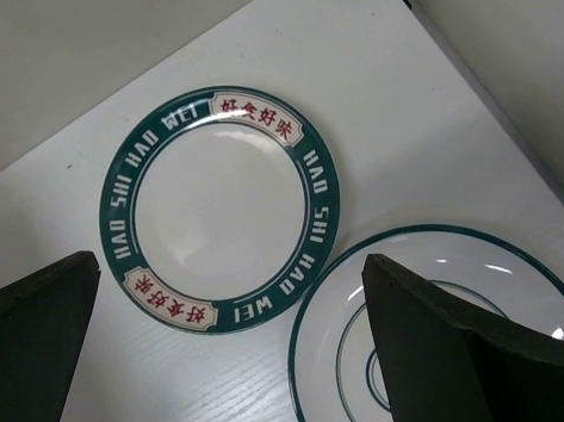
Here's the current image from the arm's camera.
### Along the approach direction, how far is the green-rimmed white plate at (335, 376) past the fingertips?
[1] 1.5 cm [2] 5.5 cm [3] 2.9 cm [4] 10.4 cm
[3] 2.9 cm

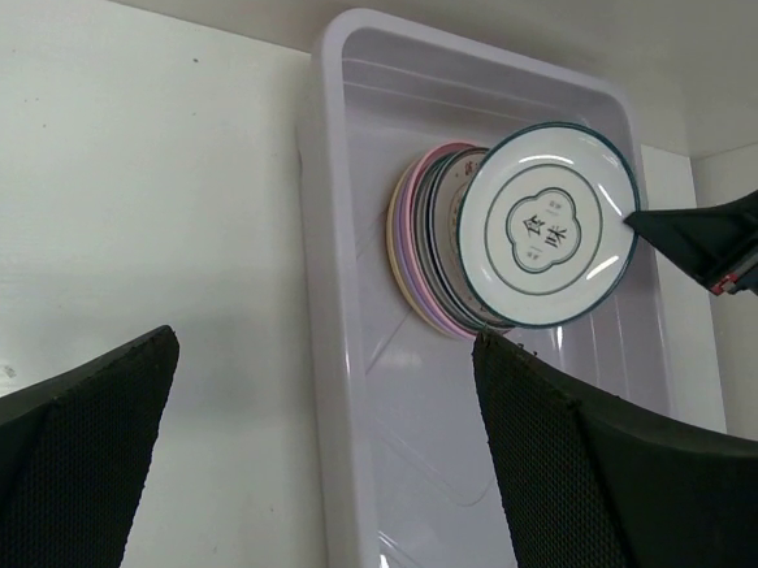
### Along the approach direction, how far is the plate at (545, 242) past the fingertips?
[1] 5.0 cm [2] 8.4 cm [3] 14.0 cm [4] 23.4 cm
[4] 23.4 cm

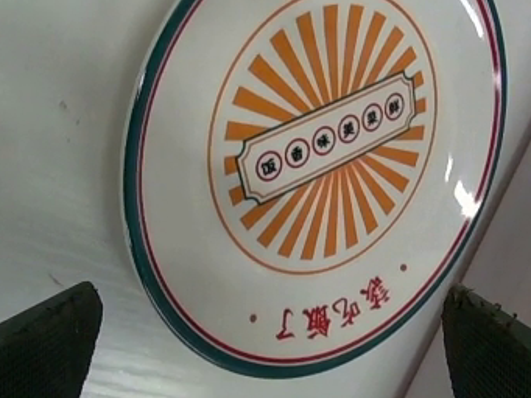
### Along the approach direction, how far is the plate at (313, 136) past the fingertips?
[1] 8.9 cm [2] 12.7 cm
[1] 8.9 cm

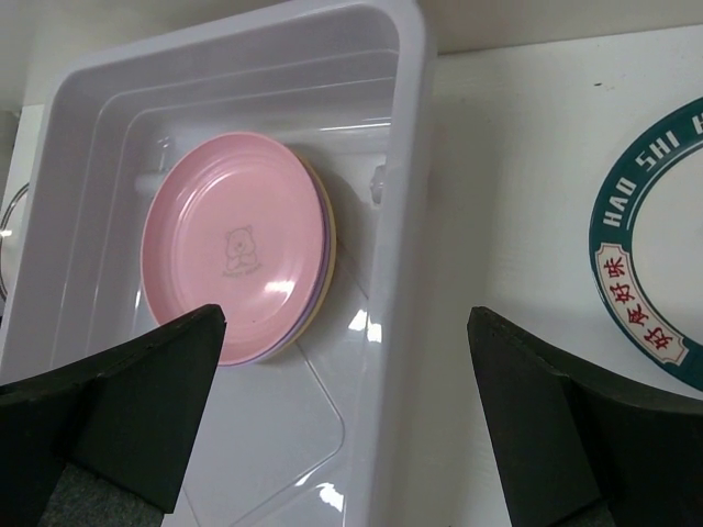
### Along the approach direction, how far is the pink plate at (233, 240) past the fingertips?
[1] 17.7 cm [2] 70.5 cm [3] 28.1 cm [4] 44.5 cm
[1] 17.7 cm

